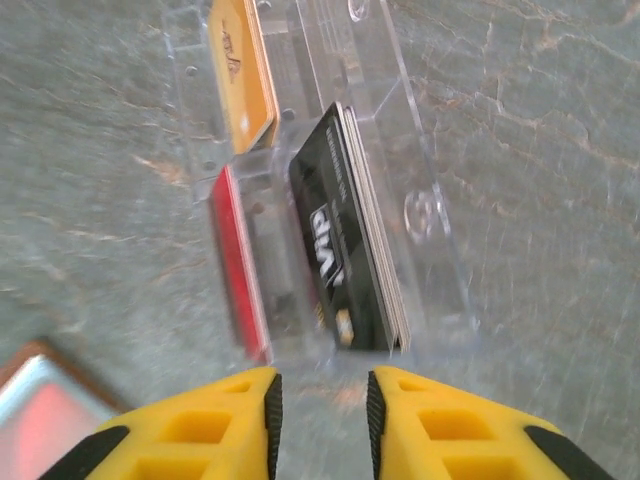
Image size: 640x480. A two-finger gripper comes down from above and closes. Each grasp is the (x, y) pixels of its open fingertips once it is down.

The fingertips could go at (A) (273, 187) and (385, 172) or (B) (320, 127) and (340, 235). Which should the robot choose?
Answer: A

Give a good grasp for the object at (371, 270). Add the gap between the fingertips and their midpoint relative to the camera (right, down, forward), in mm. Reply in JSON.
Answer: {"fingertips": [[292, 250], [395, 227]], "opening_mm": 43, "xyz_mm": [8, 1, 160]}

